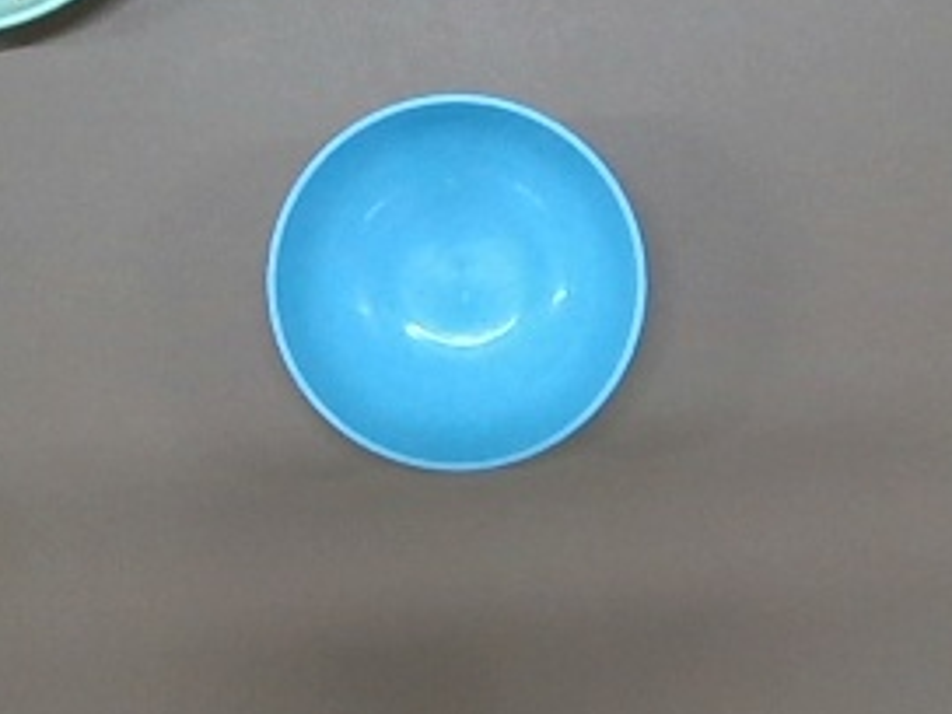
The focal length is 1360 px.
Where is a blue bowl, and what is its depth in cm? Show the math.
Position in the image: (453, 246)
Edges: (325, 150), (590, 415)
Span in the image = √((590 − 325)² + (415 − 150)²) = 375 px
Physical span ≈ 13.4 cm
Depth = focal length × physical span / span in the image = 1360 × 13.4 / 375 = 48.6 cm
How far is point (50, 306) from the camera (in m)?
0.537
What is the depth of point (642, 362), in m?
0.540
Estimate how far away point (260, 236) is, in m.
0.532
